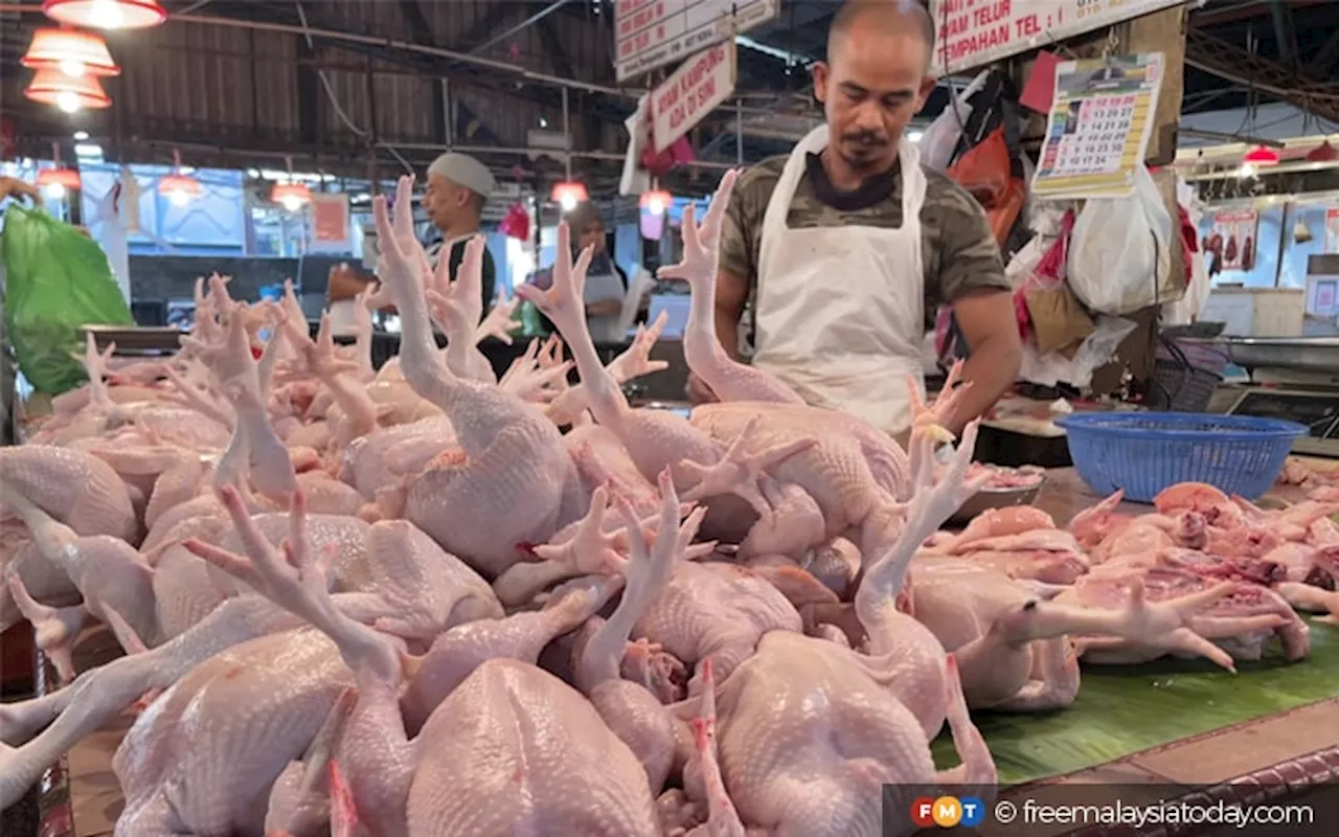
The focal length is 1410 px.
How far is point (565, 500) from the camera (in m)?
1.344
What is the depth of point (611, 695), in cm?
122.7
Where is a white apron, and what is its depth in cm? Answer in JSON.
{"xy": [844, 300], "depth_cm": 224.5}
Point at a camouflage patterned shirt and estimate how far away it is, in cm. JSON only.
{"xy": [870, 205], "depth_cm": 225.7}
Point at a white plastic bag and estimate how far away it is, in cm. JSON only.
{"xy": [1124, 251], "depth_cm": 272.8}
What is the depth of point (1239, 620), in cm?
144.4
